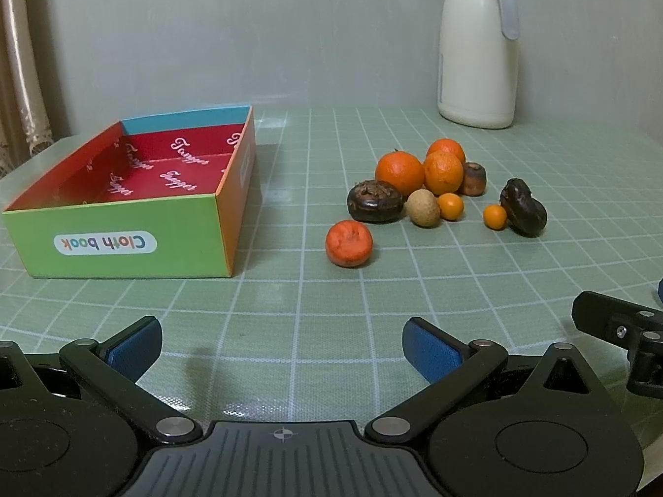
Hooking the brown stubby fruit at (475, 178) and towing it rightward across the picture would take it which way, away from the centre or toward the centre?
away from the centre

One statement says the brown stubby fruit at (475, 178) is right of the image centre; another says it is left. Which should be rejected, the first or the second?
the second

